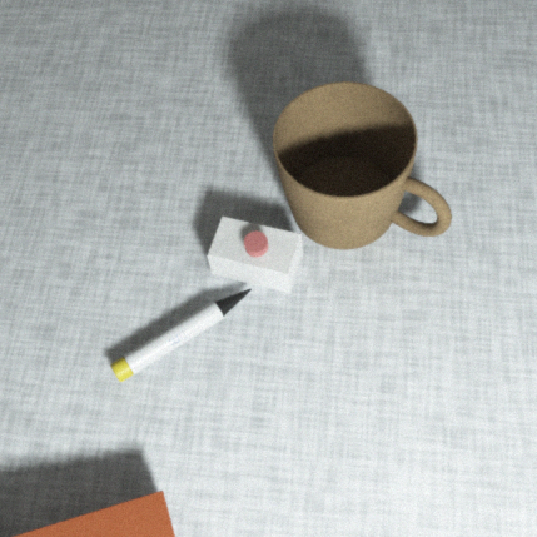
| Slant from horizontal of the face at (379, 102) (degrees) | 87 |
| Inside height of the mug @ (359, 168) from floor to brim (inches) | 3.2 |
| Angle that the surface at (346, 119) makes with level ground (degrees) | 84 |
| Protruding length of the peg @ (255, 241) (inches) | 0.3 |
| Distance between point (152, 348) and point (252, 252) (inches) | 3.8 |
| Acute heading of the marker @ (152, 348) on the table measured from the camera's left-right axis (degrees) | 33 |
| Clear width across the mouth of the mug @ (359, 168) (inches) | 3.8 |
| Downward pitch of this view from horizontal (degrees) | 63 |
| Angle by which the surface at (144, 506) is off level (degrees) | 11 |
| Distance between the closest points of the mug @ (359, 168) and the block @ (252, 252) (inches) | 0.3 |
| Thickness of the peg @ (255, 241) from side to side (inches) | 0.7 |
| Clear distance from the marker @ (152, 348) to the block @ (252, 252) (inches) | 0.3 |
